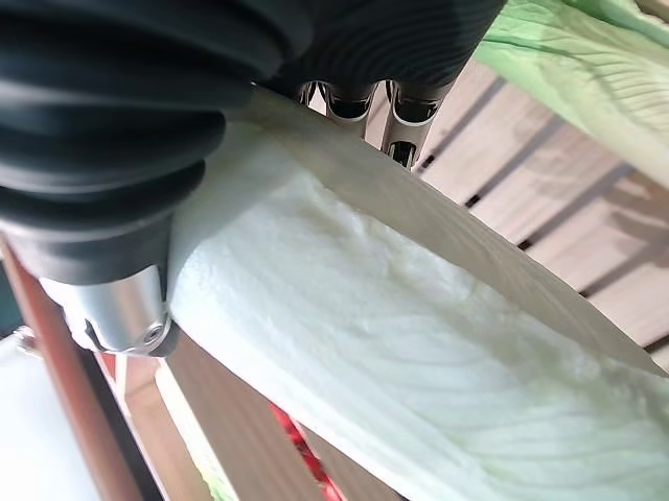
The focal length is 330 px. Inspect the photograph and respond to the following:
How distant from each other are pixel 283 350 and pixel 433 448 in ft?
0.157

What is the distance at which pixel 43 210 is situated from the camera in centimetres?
5.6

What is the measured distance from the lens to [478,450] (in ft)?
0.291

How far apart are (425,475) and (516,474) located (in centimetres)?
2.4

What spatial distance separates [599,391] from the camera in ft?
0.293

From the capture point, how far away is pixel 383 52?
0.080 m

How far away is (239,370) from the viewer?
0.303 ft

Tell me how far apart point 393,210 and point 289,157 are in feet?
0.107

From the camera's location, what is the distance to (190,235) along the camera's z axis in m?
0.084

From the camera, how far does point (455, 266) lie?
0.310ft

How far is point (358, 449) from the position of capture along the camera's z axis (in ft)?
0.304

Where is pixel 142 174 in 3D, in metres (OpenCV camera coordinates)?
(-0.030, -0.016, 0.057)

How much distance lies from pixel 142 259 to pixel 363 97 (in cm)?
9.2

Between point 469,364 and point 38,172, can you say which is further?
point 469,364

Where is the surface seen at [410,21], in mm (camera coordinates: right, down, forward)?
(20, -52, 71)

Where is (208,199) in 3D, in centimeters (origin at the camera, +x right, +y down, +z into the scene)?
(-2.8, -1.7, 8.4)

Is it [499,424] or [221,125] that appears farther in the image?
[499,424]

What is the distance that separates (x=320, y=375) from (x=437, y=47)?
8.8 cm

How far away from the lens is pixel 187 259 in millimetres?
85

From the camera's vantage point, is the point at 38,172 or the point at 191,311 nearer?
the point at 38,172
